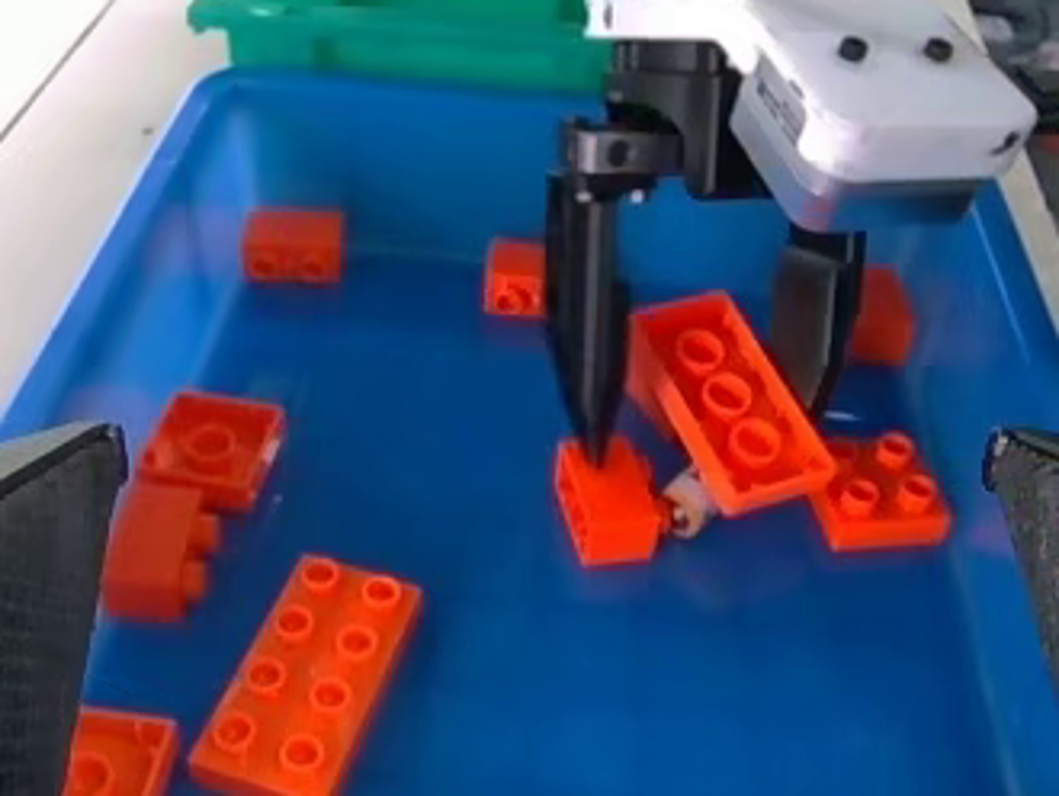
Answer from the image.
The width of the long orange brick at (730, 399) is 0.03 meters.
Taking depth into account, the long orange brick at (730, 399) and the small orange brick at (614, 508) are 0.04 meters apart.
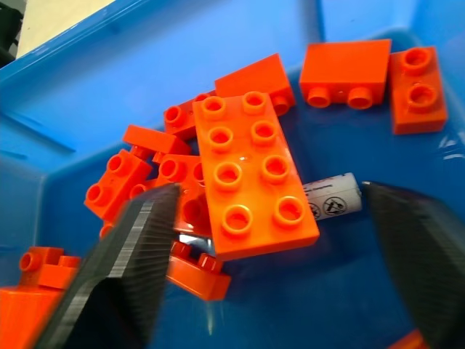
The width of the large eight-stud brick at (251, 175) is 0.03 meters.
